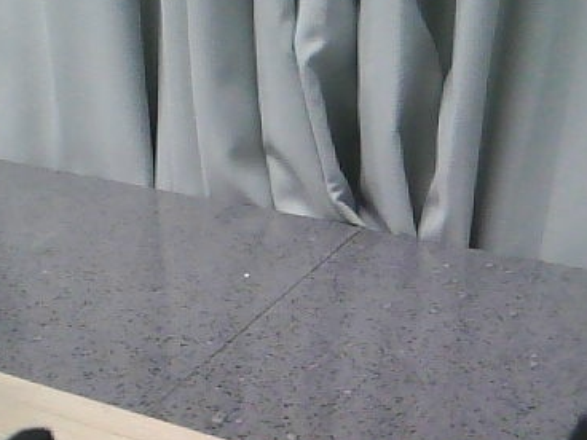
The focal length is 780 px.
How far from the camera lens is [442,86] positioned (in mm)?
588

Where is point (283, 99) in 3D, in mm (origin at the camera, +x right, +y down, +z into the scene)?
(-8, -94, 619)

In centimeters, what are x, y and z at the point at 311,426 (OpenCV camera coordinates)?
(0.9, 9.7, 36.0)

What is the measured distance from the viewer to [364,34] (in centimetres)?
57.4

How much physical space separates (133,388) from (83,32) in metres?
0.398

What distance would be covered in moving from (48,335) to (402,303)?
21.3 cm

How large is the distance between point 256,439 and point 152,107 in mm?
417

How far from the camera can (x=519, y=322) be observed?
0.474 metres

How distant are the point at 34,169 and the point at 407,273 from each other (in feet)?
1.297

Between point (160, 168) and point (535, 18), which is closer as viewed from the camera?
point (535, 18)

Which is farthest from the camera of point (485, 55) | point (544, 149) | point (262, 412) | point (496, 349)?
point (544, 149)

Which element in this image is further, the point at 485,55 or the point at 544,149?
the point at 544,149

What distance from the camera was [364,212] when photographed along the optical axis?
647 mm

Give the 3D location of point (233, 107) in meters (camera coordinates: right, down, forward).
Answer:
(-0.049, -0.092, 0.647)

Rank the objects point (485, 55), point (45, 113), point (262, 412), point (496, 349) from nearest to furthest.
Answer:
point (262, 412) < point (496, 349) < point (485, 55) < point (45, 113)

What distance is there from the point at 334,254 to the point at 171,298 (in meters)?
0.138

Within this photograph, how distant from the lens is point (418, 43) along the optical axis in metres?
0.562

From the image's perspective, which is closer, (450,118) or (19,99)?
(450,118)

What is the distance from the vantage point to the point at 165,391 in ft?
1.266

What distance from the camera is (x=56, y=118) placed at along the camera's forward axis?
0.733m

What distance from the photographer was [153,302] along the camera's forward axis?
0.482 m

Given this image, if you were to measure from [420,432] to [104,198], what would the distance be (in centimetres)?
40.2

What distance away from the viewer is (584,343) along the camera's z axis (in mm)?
451
